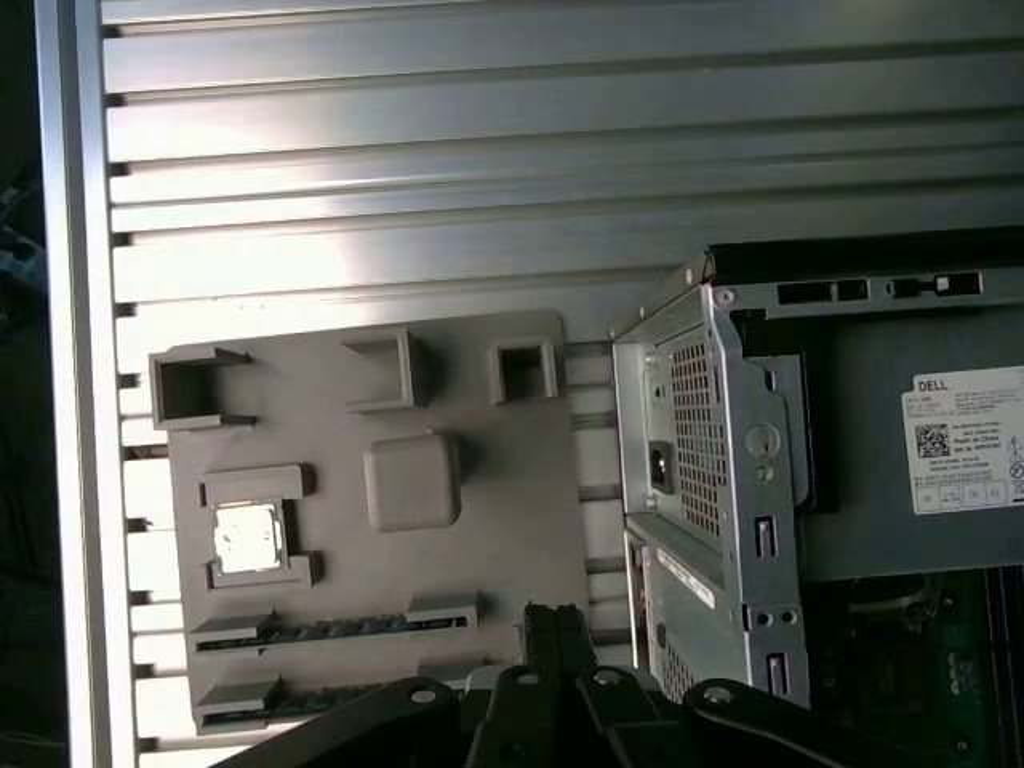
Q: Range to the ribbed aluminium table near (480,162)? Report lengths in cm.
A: 35.6 cm.
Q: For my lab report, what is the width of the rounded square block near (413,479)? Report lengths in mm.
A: 30 mm.
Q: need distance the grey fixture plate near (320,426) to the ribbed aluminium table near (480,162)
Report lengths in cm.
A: 17.2 cm.
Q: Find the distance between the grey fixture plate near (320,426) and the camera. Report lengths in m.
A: 0.342 m.
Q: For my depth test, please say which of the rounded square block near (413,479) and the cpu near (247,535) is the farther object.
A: The cpu.
